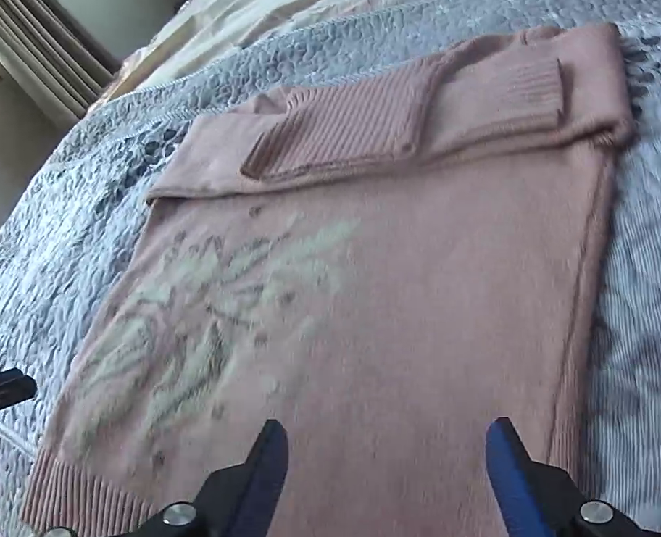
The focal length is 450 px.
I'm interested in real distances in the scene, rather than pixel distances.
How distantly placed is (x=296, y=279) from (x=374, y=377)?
0.345 ft

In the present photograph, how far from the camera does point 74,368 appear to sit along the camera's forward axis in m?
0.370

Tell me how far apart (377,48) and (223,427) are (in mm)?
476

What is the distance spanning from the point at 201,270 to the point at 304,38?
0.411 meters

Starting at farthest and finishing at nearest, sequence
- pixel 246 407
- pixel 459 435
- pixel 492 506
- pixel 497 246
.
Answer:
pixel 246 407 → pixel 497 246 → pixel 459 435 → pixel 492 506

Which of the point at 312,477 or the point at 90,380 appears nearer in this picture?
the point at 312,477

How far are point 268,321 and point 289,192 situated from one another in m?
0.138

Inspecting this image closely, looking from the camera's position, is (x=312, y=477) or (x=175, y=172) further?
(x=175, y=172)

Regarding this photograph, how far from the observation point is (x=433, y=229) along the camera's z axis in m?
0.278

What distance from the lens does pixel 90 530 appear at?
0.270 m

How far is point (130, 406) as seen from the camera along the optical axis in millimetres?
312

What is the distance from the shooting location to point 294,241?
340mm

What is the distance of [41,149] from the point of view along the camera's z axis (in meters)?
1.283

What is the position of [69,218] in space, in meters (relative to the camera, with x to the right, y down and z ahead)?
(-0.428, -0.090, 0.637)

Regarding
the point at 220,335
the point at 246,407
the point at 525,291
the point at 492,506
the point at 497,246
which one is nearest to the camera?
the point at 492,506

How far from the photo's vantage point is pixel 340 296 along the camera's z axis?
0.922 ft

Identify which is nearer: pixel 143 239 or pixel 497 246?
pixel 497 246

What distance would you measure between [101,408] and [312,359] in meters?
0.197

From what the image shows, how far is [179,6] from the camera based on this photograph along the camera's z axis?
5.642 ft

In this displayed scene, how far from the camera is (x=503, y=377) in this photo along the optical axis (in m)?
0.195

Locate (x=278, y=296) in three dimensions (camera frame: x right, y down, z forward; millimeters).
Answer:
(-36, 19, 309)

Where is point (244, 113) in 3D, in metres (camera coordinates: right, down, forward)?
(-0.112, -0.197, 0.537)

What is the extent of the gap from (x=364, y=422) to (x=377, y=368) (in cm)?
3.1
